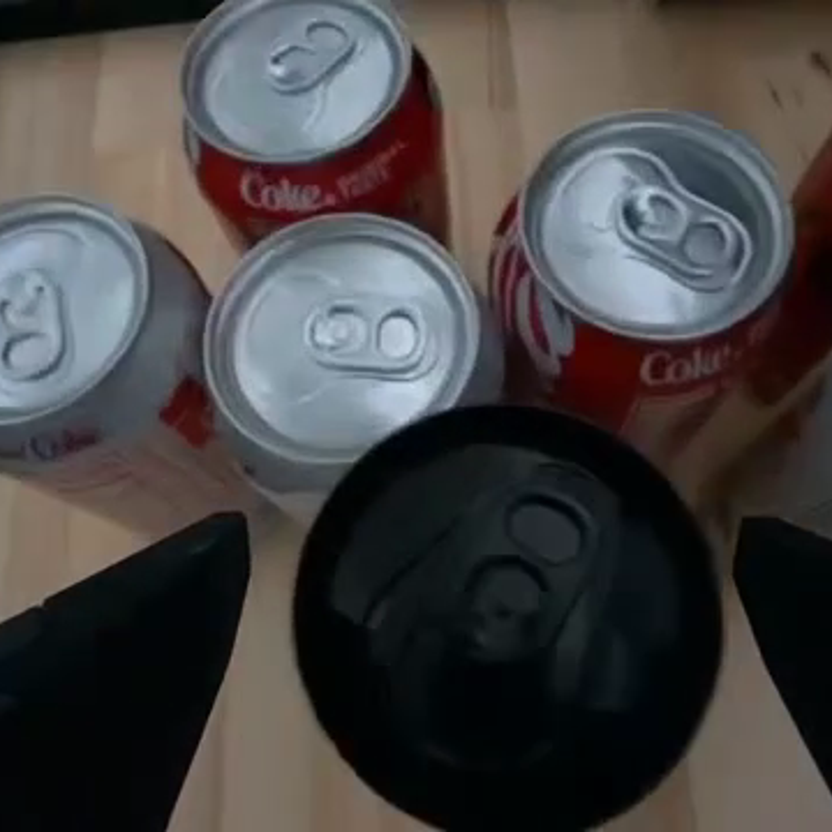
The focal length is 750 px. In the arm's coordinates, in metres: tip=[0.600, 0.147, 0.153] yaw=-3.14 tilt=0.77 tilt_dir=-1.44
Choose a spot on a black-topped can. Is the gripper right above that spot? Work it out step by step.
Black-topped can: at (511, 613)
Where the gripper would land: (501, 552)
Error right in the image ≈ 0.001 m
Error up in the image ≈ -0.011 m
Image right, in the arm's axes = (cos(yaw), sin(yaw)) = (cos(-3.14), sin(-3.14)) = (-1.000, -0.002)
Image up, in the arm's axes = (-sin(yaw), cos(yaw)) = (0.002, -1.000)
Move = error right × image right + error up × image up = 0.001 × (-1.000, -0.002) + (-0.011) × (0.002, -1.000) = (-0.001, 0.011) m
Goal = tip + move = (0.600, 0.147) + (-0.001, 0.011) = (0.599, 0.158) m
Distance to move = √((-0.001)² + 0.011²) = 0.011 m
Lined up (within 0.02 m)? 0.011 < 0.02, so yes
